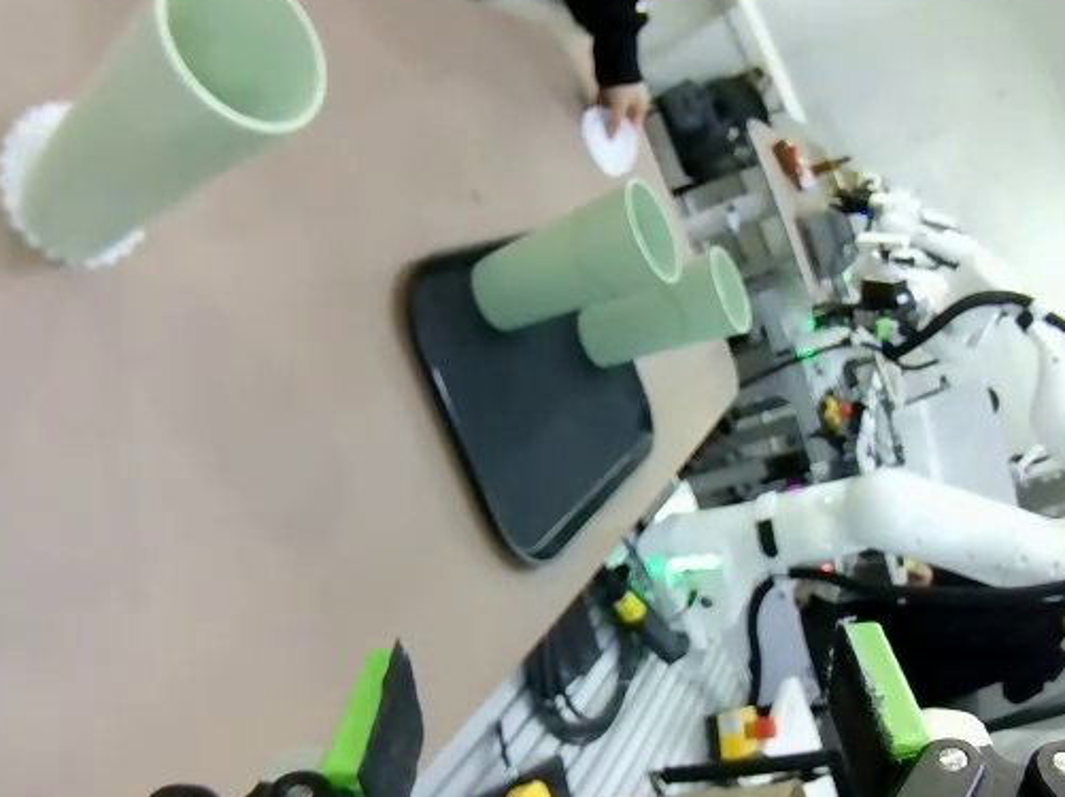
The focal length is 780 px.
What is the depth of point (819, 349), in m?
2.276
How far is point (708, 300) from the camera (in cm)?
70.3
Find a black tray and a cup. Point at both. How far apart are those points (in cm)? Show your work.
Black tray: at (549, 428), depth ≈ 69.3 cm
Cup: at (609, 249), depth ≈ 56.5 cm
Gap across the image ≈ 14.6 cm
Depth gap = 69.3 - 56.5 = 12.8 cm
Distance = √(gap across the image² + depth gap²) = √(14.6² + 12.8²) = 19.4 cm
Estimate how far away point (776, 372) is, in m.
2.389
